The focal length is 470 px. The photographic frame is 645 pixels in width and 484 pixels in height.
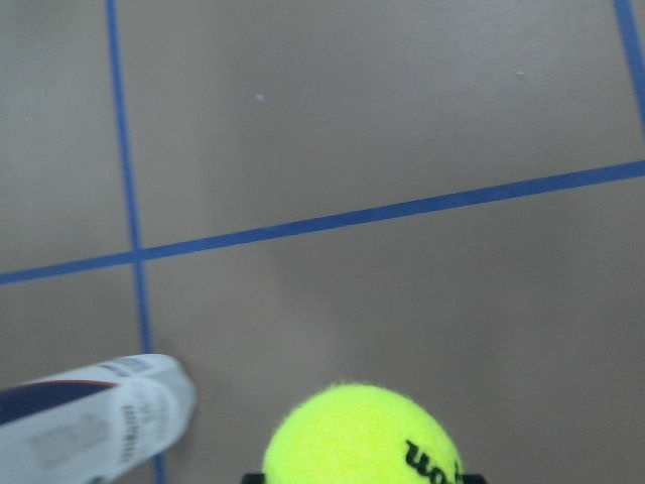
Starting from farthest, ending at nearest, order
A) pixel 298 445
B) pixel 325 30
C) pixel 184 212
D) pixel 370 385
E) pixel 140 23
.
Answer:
1. pixel 140 23
2. pixel 184 212
3. pixel 325 30
4. pixel 370 385
5. pixel 298 445

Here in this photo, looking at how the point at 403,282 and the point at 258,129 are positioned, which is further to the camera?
the point at 258,129

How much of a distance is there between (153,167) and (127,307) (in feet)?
0.409

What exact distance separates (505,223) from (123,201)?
320 millimetres

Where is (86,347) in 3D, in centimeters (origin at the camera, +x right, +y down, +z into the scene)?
(-21.3, 9.7, 41.9)

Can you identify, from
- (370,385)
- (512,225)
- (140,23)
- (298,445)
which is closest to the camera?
(298,445)

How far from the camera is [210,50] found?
0.401 meters

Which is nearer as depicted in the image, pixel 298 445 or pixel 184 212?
pixel 298 445

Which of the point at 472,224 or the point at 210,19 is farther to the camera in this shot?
the point at 210,19

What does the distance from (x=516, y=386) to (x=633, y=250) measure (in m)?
0.117

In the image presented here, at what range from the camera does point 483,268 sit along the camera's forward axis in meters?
0.327

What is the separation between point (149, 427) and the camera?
305 millimetres

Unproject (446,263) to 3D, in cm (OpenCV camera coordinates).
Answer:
(8.9, 1.7, 33.4)

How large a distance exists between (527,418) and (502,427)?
0.057 feet

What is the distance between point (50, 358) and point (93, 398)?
0.191 metres

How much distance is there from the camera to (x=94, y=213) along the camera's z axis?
42.4cm

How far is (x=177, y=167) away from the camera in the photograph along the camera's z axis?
40.2 centimetres

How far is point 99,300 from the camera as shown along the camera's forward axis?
41.7 cm

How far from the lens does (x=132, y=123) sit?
0.419 metres

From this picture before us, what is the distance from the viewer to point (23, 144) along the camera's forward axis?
1.489 ft

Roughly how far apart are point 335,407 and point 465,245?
20.6cm

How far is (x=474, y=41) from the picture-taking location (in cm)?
33.8

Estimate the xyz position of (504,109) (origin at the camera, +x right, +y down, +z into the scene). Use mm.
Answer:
(129, -93, 329)
